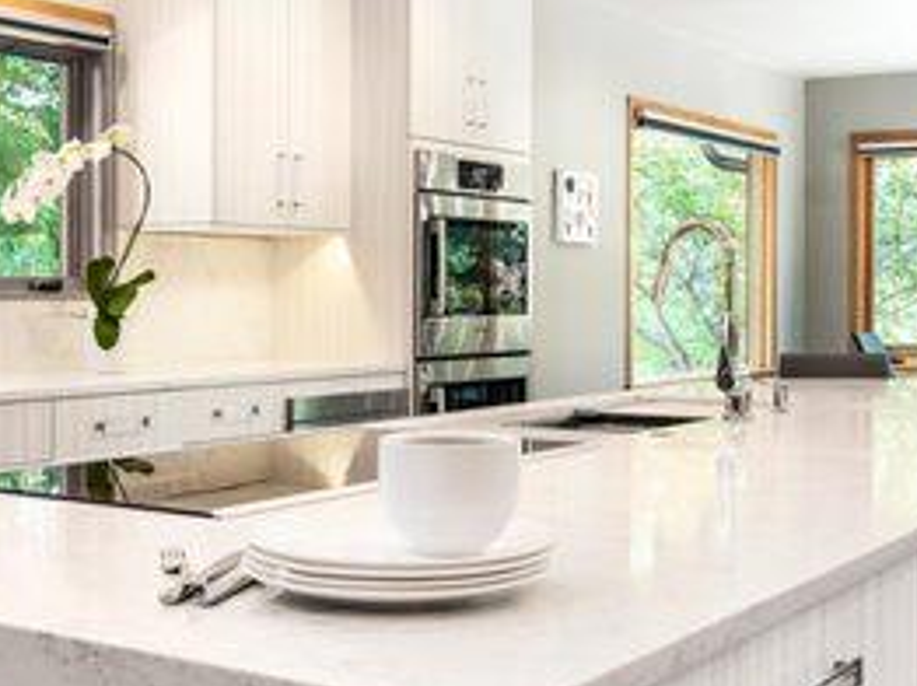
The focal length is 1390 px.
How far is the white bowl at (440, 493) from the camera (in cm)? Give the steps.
Edge pixels: (378, 491), (518, 491)
Physical size ≈ 11.0 cm
Apparent size = 518 − 378 = 140 px
Depth = focal length × physical size / apparent size = 1390 × 11.0 / 140 = 109.2 cm
